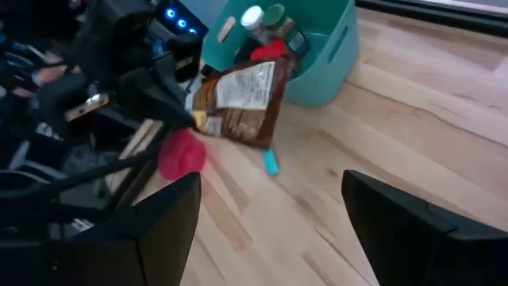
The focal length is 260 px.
Input: Compare the packet near (241, 100) and the green bin near (305, 48): which is nearer the fingertips?
Output: the packet
